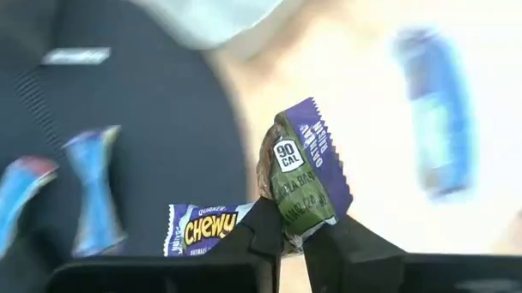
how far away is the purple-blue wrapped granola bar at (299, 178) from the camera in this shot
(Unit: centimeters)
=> 8.1
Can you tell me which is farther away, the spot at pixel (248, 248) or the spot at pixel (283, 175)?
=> spot at pixel (283, 175)
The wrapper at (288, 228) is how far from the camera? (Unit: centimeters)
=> 8.2
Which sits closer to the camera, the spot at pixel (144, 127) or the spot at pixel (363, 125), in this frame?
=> spot at pixel (363, 125)
